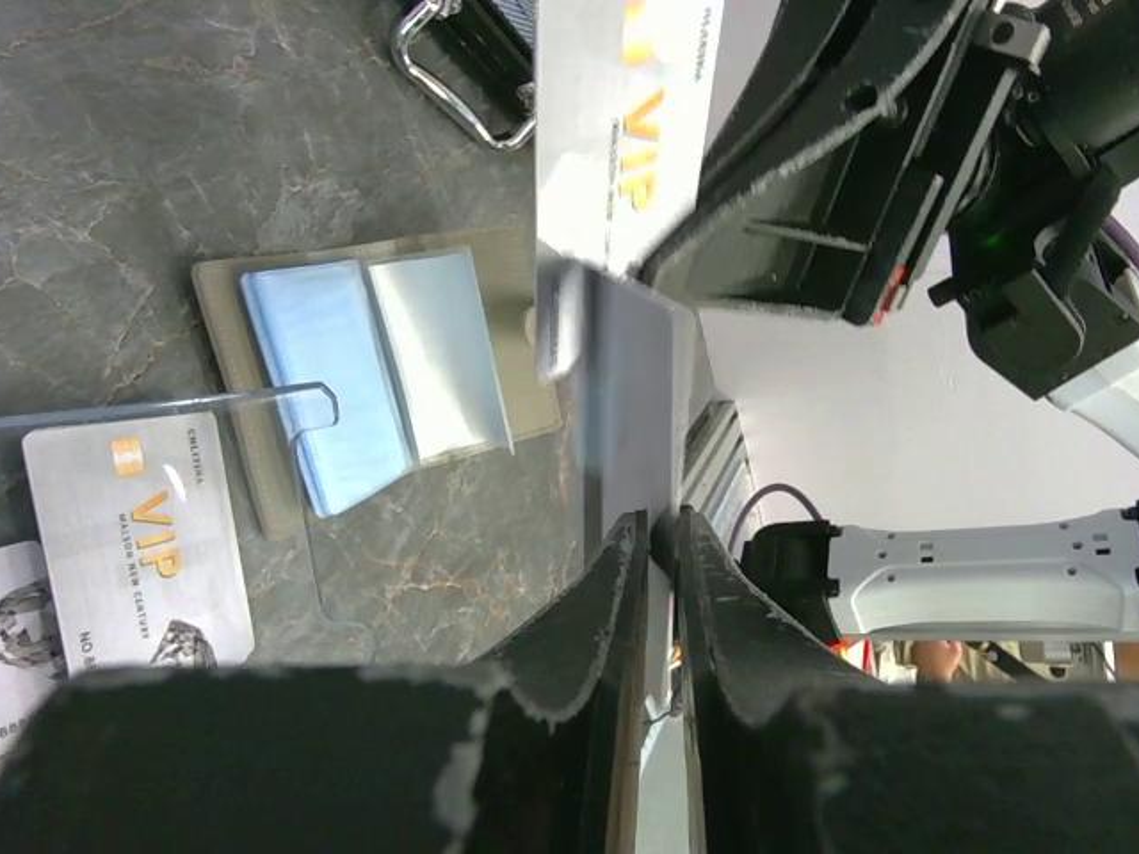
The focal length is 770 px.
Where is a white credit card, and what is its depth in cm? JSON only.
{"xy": [129, 475], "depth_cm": 23.1}
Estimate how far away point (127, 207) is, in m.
0.25
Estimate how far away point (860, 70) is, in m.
0.21
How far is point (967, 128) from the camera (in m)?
0.23
